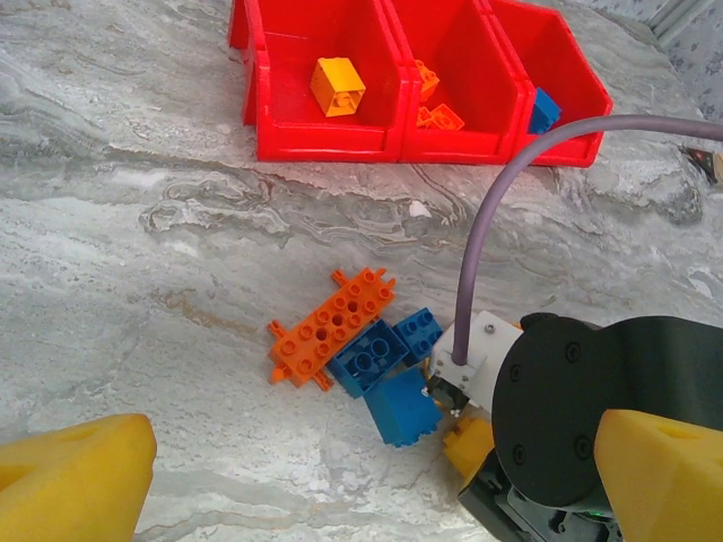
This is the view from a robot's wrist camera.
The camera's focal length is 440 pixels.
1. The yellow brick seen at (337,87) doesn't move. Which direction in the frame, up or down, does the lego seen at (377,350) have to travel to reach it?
up
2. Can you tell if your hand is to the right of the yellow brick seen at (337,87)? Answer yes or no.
Yes.
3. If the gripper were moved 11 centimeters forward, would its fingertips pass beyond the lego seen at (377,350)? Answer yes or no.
No.
